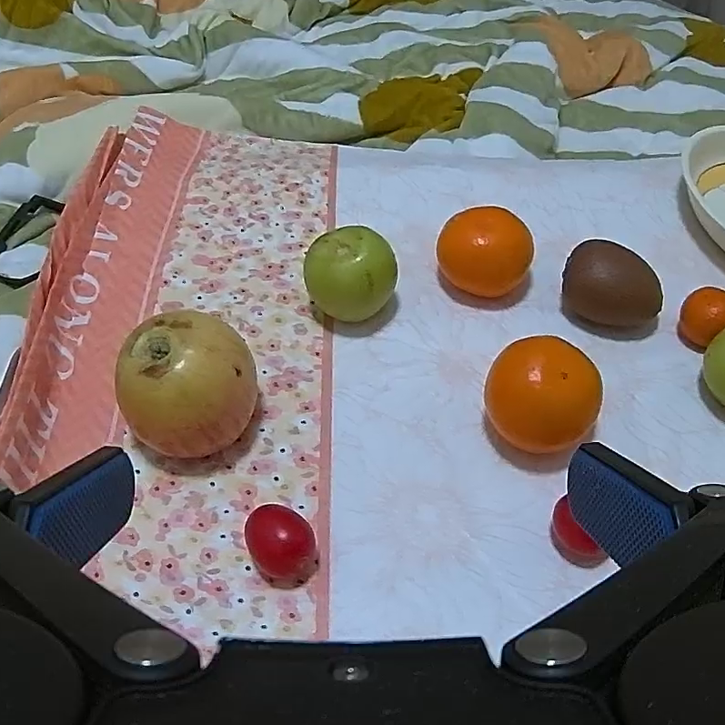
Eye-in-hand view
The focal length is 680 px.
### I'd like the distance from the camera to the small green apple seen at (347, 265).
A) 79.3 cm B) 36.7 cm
B)

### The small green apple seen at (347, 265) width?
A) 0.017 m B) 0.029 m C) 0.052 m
C)

